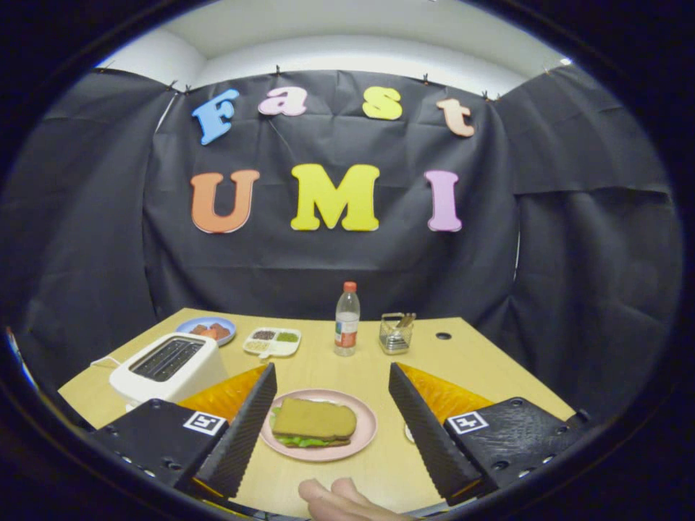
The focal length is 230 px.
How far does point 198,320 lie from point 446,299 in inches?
40.52

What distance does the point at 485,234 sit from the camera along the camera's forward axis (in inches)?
36.74

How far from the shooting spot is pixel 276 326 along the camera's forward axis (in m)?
0.766

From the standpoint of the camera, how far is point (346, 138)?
87.3cm

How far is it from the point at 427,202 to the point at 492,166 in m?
0.446

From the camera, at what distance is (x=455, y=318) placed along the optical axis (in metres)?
0.809

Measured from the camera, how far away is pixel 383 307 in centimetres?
98.0

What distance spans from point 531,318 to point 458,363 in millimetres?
585

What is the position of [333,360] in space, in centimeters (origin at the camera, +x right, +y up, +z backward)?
(-3.6, -30.7, -57.0)

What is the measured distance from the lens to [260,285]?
36.15 inches

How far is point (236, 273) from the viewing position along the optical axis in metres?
0.898

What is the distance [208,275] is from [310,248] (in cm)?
46.8

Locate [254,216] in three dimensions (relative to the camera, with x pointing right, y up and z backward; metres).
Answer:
(-0.382, 0.209, -0.895)

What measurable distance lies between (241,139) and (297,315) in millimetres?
941

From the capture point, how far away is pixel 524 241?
0.850 metres

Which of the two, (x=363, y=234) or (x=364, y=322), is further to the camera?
(x=363, y=234)

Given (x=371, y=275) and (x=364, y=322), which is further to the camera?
(x=371, y=275)

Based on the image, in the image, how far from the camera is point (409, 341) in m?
0.578

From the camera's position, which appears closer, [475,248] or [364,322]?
[364,322]

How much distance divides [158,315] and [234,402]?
116.3 centimetres

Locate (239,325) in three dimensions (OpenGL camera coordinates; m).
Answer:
(-0.383, -0.264, -0.741)
